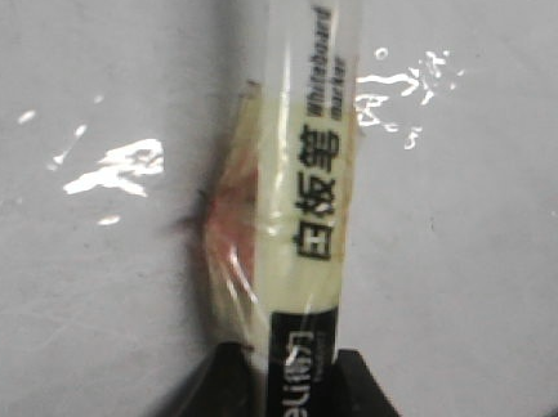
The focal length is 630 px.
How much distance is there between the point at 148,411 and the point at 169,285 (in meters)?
0.023

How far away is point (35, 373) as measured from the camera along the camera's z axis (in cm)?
10.2

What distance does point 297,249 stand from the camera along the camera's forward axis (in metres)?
0.088

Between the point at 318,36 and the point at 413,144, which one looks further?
the point at 413,144

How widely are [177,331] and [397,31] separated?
0.073 meters

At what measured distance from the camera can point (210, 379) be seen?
0.099m

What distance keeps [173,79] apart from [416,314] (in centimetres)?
7.8

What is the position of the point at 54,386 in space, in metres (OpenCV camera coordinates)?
(-0.036, 0.029, 0.104)

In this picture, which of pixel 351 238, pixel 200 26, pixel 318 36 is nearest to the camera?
pixel 318 36

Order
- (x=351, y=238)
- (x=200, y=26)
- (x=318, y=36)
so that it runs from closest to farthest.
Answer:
1. (x=318, y=36)
2. (x=200, y=26)
3. (x=351, y=238)

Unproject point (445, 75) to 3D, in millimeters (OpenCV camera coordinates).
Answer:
(36, -29, 138)

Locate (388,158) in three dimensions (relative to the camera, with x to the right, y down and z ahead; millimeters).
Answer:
(23, -10, 133)

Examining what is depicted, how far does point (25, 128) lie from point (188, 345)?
0.046m

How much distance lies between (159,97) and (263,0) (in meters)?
0.025

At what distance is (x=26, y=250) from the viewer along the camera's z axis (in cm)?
9.8

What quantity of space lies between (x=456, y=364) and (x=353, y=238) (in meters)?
0.050

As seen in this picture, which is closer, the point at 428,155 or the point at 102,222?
the point at 102,222

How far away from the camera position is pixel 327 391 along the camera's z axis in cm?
9.8

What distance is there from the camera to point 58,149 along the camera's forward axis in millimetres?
99

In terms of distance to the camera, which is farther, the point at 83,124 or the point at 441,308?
the point at 441,308

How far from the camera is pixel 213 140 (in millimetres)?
110

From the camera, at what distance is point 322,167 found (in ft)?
0.287

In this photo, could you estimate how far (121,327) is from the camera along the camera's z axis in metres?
0.107
